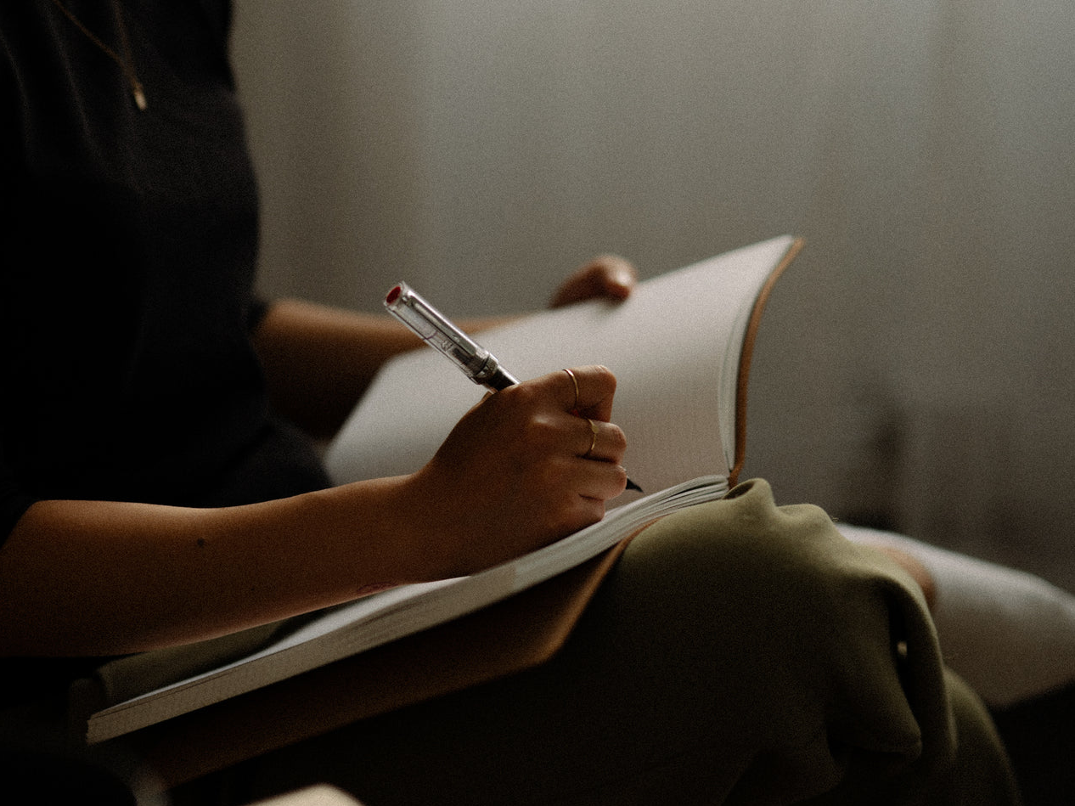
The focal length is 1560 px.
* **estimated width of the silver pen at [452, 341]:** 1.1cm
